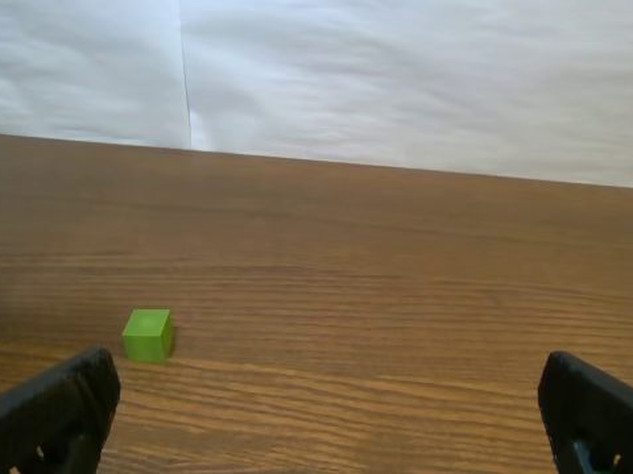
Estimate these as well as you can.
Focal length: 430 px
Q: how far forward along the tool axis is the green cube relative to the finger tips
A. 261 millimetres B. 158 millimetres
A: B
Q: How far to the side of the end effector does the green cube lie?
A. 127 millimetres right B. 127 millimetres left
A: B
